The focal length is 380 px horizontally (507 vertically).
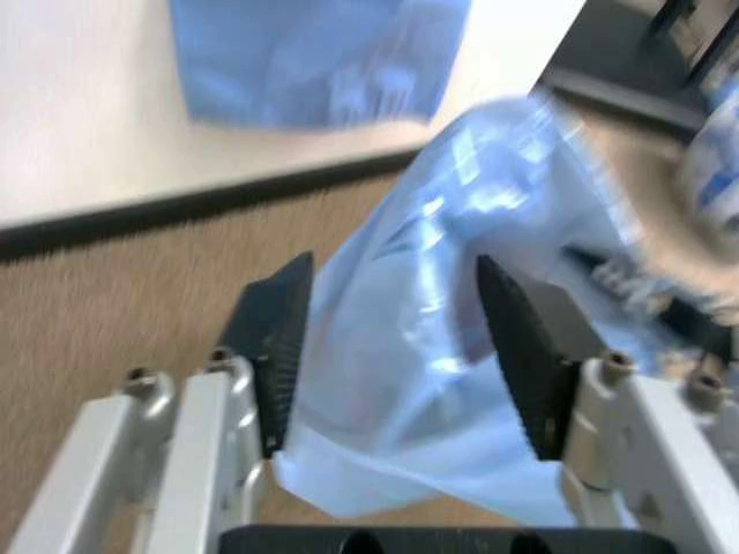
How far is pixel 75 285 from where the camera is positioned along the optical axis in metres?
0.491

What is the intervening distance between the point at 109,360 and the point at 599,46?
128.8 centimetres

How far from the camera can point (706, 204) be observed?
0.942 meters

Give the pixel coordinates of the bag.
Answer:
(438, 347)

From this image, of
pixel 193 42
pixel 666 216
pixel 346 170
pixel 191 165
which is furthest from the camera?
pixel 666 216

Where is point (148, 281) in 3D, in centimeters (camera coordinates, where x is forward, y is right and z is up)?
(52.2, -30.6, -0.2)

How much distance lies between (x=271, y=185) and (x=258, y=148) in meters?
0.069

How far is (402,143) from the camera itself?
27.15 inches

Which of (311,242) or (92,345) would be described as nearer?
(92,345)

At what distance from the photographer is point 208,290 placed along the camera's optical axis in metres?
0.545

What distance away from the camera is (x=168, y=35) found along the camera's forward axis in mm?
380

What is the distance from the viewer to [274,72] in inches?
16.66

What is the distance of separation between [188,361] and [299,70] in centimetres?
31.6

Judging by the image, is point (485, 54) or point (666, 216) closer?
point (485, 54)

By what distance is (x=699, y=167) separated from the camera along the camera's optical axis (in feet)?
3.117

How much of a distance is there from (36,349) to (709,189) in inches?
53.67

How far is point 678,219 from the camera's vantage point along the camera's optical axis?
0.973 m

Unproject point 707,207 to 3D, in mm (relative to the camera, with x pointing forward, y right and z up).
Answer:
(940, 857, 136)
